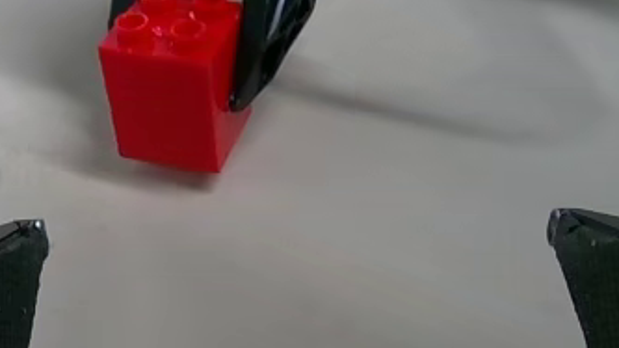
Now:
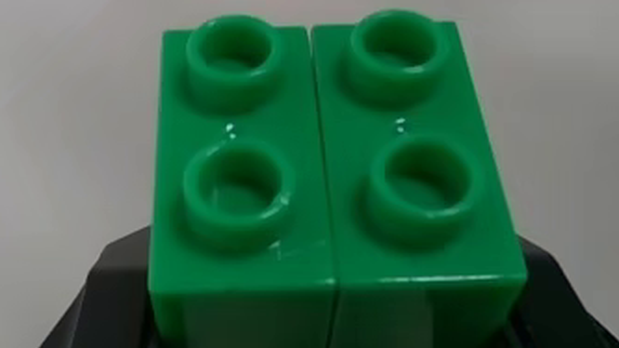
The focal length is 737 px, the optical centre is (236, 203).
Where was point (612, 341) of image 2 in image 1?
on the gripper
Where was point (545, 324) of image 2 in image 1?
on the gripper
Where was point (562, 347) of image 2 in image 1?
on the gripper
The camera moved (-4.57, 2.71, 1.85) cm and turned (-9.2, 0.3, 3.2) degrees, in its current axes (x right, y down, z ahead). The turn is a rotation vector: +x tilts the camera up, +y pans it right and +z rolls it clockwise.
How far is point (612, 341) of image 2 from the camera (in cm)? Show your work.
Match in image 1: it moves with the camera, so can't triangulate
Depth ~ 6.8 cm
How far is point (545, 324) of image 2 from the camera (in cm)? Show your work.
Match in image 1: it moves with the camera, so can't triangulate
Depth ~ 7.0 cm
